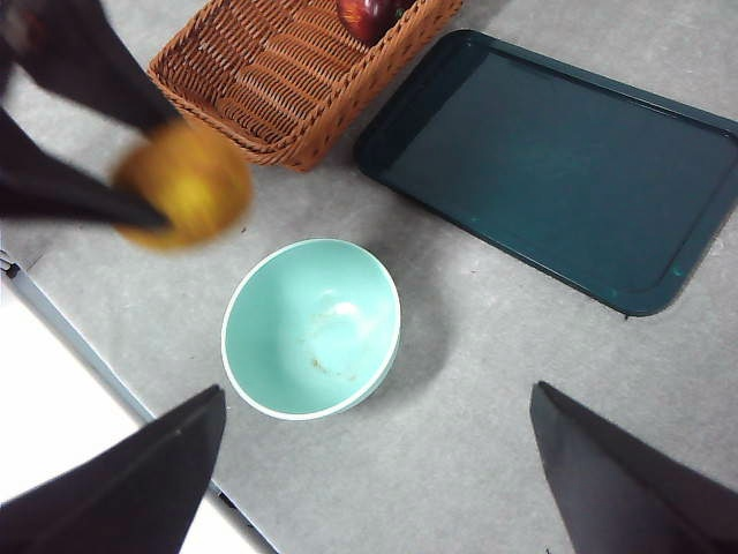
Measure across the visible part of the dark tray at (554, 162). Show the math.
Real span ~ 27.1 cm
Edges: (410, 75), (714, 236)
Span in the image = sqrt((714 - 410)**2 + (236 - 75)**2) = 344 px
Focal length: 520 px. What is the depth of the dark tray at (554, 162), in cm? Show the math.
Distance = focal length * real span / span in the image = 520 * 27.1 / 344 = 41.0 cm
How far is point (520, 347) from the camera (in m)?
0.346
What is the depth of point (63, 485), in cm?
8.0
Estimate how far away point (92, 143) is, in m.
0.535
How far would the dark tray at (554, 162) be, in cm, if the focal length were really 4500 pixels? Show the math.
Distance = focal length * real span / span in the image = 4500 * 27.1 / 344 = 354.5 cm
